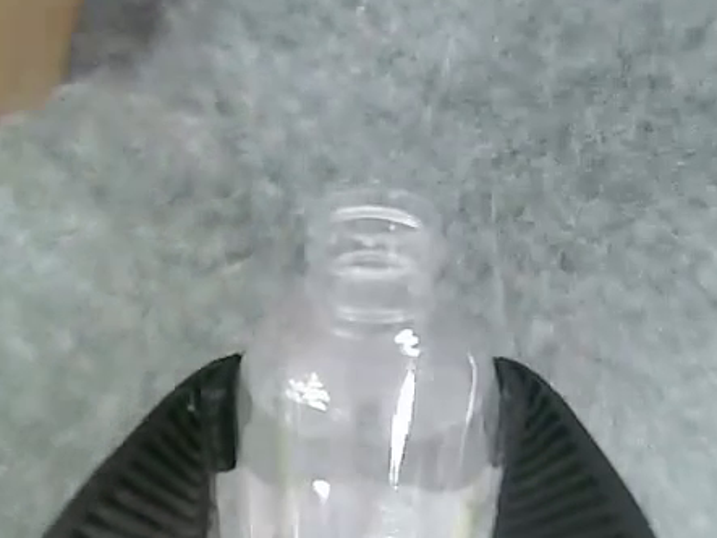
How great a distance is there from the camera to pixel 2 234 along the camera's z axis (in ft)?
0.63

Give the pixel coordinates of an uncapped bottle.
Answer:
(369, 256)

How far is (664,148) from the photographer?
0.18 meters

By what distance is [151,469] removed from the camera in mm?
103

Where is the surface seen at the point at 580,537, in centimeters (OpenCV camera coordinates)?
(2.8, 3.4, 9.1)

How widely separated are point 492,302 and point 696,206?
60 mm

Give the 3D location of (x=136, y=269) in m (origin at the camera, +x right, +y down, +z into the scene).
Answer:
(-0.059, 0.000, 0.197)

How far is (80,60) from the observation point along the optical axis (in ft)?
0.58

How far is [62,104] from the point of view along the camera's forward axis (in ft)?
0.59

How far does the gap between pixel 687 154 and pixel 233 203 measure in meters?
0.12

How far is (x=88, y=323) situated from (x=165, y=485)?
0.11 meters

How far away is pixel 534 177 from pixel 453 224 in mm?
24

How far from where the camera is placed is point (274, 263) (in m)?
0.20

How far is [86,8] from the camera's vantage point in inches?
6.77

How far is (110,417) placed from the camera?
21.5 cm
